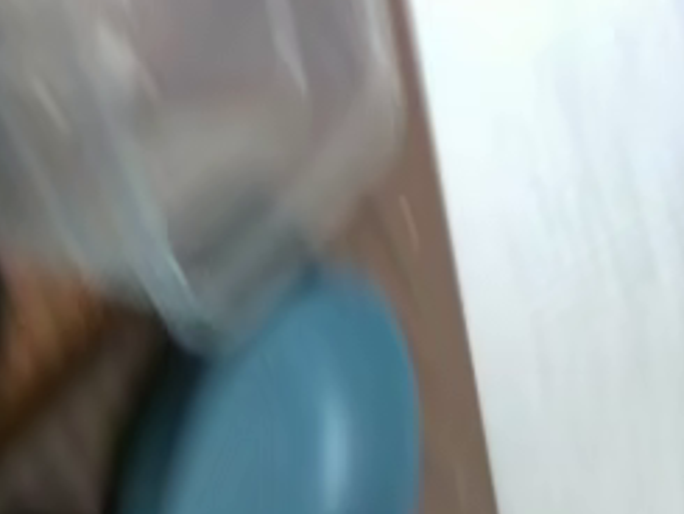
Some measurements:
Estimate how far from the lens the spot at pixel 294,487 is. -> 45.4 cm
Could you estimate how far the spot at pixel 82,6 is from the camera? -> 30.6 cm
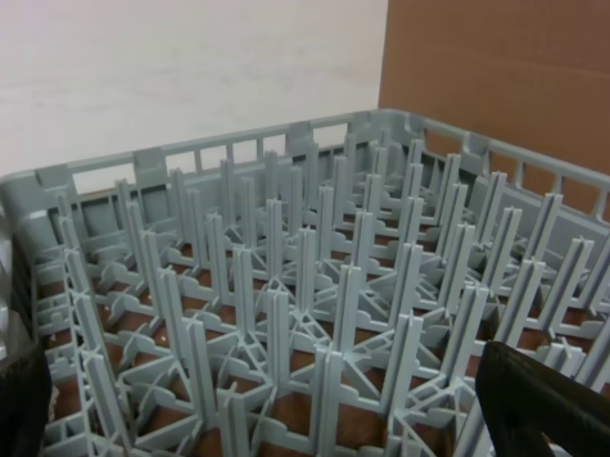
Estimate how far from the lens the spot at pixel 10,39 is. -> 43.8 cm
Could you estimate how far the spot at pixel 430,102 is from the camera? -> 62.0 cm
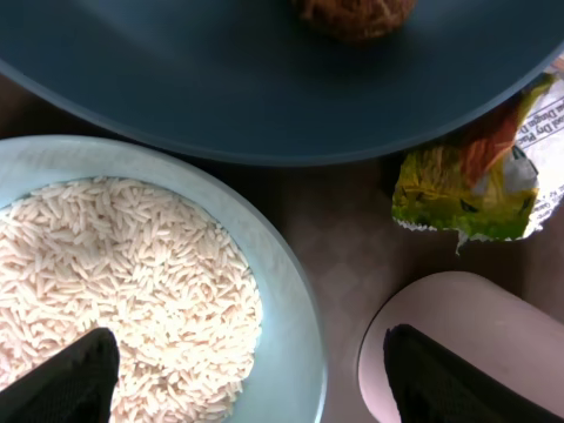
Estimate how far from the lens the spot at pixel 125,280 is. -> 11.5 cm
Could you estimate how far the spot at pixel 470,315 is from the camera? -> 14.2 cm
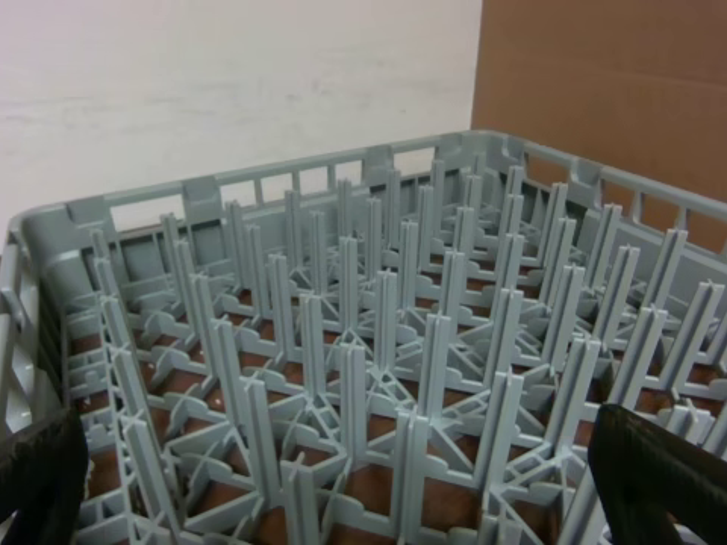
Estimate how far from the lens the spot at pixel 650,118 is. -> 47.1 cm
Could you estimate how far the spot at pixel 550,90 is from the camera? -> 57.8 cm
